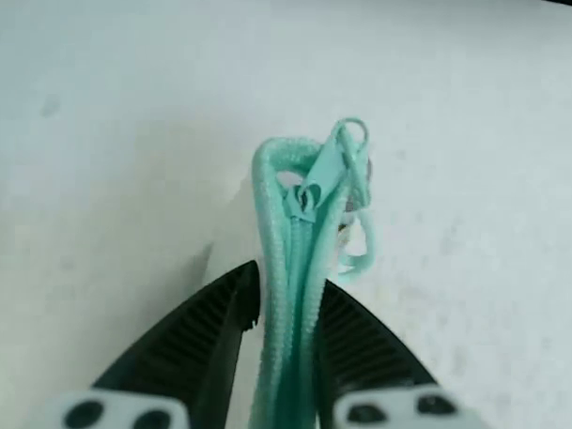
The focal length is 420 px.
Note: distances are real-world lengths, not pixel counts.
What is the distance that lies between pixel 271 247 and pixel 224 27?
0.299m

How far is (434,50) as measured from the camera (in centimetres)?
34.3

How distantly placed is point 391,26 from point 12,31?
1.124 feet

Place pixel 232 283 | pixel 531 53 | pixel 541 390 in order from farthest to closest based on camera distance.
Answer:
pixel 531 53, pixel 541 390, pixel 232 283

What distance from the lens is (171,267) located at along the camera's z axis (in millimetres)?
317

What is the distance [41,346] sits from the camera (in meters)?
0.311

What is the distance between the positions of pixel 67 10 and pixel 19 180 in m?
0.167

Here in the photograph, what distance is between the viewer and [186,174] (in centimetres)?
33.7

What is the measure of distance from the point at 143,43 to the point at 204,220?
174 mm

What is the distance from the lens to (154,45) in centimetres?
37.3

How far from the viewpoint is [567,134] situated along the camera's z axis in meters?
0.311

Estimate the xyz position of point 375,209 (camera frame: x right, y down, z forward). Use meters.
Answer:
(0.066, -0.003, 0.312)

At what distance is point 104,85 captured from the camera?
36.7cm

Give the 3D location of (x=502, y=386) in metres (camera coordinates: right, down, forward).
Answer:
(0.140, 0.111, 0.271)

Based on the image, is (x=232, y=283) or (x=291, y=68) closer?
(x=232, y=283)

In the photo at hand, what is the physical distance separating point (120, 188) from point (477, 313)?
28.0 centimetres

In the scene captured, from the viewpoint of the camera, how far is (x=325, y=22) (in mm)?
361

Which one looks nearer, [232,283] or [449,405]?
[449,405]

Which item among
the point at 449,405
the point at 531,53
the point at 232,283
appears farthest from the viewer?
the point at 531,53

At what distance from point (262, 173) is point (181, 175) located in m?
0.211

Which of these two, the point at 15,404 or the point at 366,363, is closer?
the point at 366,363

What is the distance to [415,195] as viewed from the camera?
31.2cm

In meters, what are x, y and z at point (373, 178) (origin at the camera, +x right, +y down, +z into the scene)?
(0.066, -0.027, 0.319)
